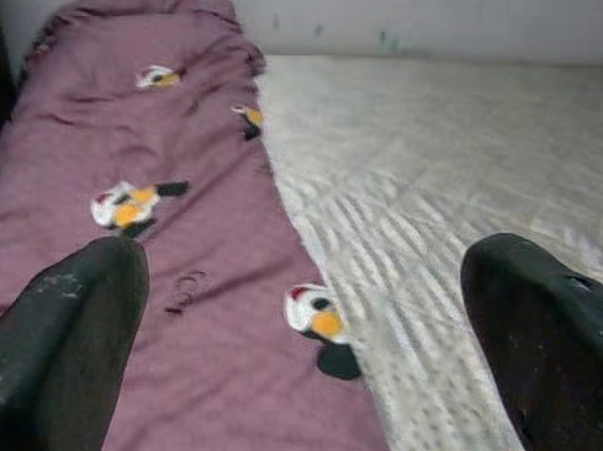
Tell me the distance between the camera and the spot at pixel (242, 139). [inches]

32.7

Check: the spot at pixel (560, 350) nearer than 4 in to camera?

Yes

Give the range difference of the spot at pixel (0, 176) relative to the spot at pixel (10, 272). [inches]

6.3

